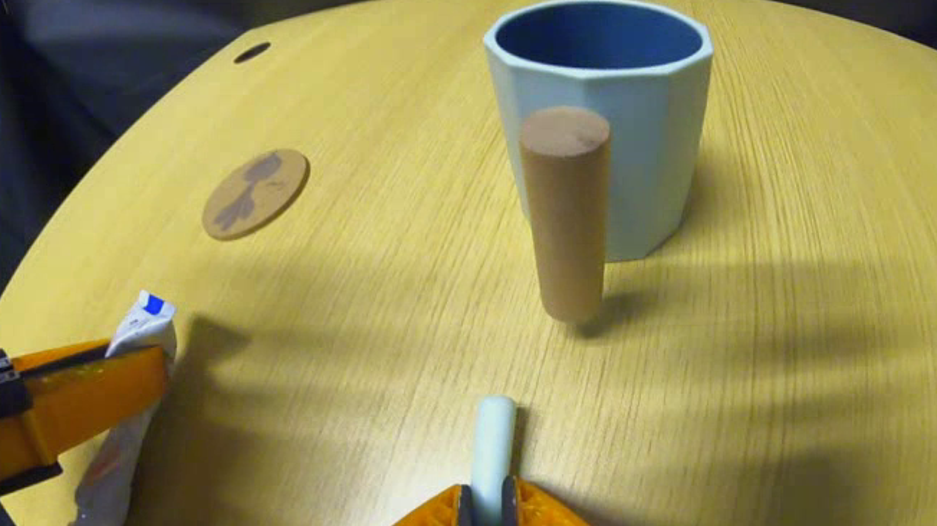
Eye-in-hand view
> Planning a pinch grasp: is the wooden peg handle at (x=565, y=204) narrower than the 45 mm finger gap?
yes
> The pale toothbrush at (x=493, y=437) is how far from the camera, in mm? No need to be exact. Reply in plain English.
The depth is 145 mm.
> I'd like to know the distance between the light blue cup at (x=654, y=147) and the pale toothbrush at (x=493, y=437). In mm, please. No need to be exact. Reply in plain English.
My estimate is 118 mm.
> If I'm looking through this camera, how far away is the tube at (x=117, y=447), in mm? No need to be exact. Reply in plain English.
Somewhere near 153 mm.
